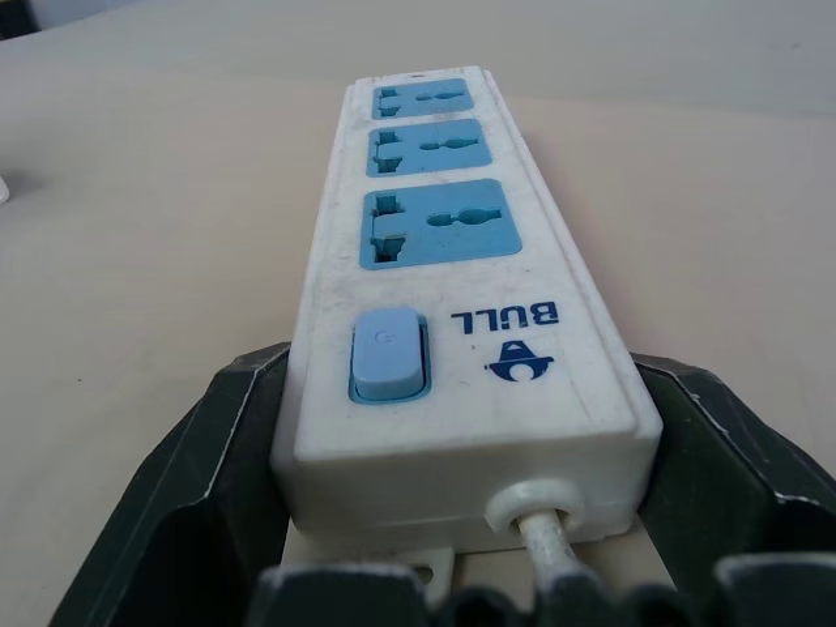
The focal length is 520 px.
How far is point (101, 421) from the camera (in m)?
0.114
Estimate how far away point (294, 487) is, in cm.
7.2
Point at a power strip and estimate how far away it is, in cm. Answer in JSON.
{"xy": [465, 395], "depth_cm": 7.5}
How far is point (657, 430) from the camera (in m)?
0.069
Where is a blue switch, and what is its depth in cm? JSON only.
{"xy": [387, 359], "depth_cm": 7.7}
